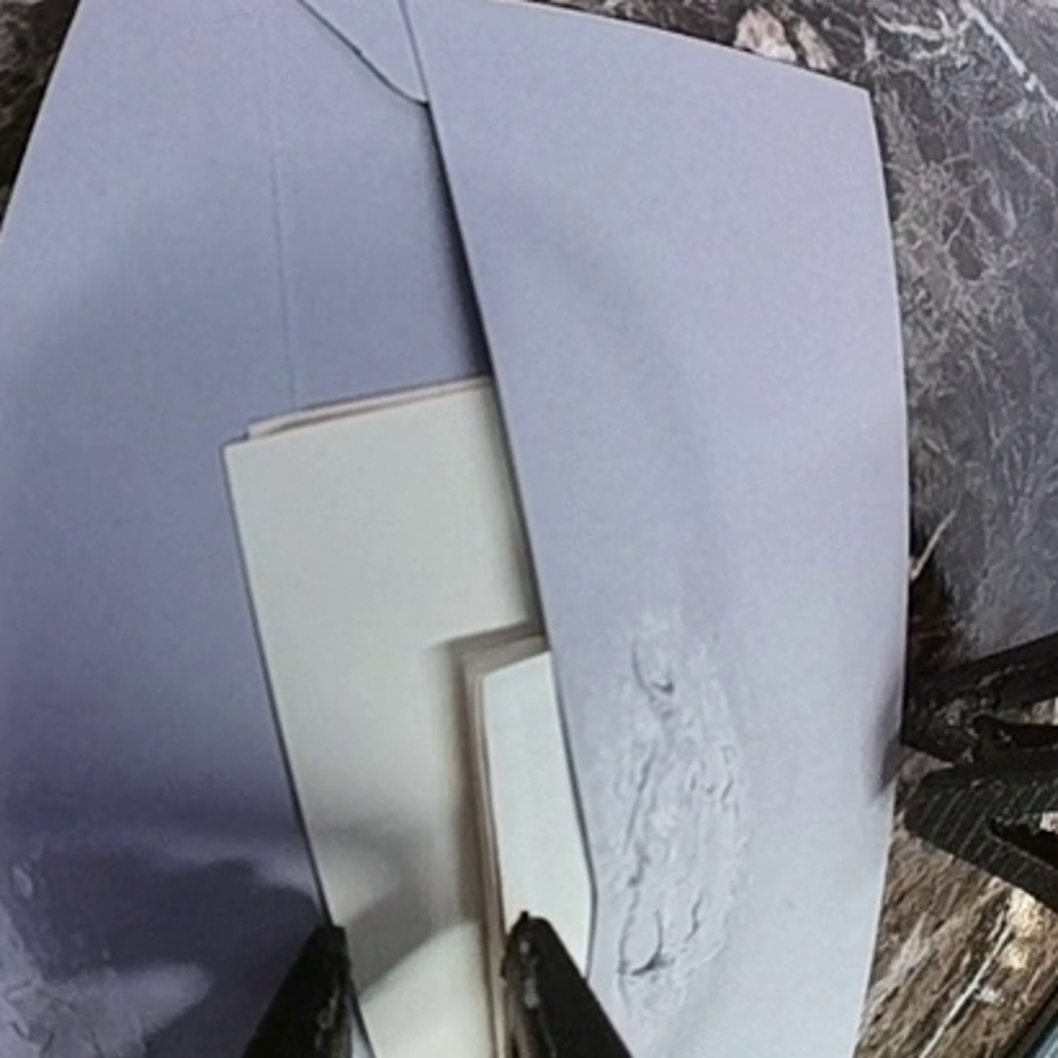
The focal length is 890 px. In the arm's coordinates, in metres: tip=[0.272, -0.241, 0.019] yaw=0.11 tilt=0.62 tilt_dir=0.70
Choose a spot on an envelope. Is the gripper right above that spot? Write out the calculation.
Envelope: at (307, 191)
Spot straight below the gripper: (417, 943)
Offset right in the image ≈ -0.011 m
Offset up in the image ≈ 0.085 m
Image right, in the arm's axes = (cos(yaw), sin(yaw)) = (cos(0.11), sin(0.11)) = (0.994, 0.110)
Image up, in the arm's axes = (-sin(yaw), cos(yaw)) = (-0.110, 0.994)
Move = offset right × image right + offset up × image up = -0.011 × (0.994, 0.110) + 0.085 × (-0.110, 0.994) = (-0.020, 0.083) m
New position = tip + move = (0.272, -0.241) + (-0.020, 0.083) = (0.252, -0.158) m
Length of the move = √((-0.020)² + 0.083²) = 0.085 m
Lined up (within 0.02 m)? 0.085 ≥ 0.02, so no
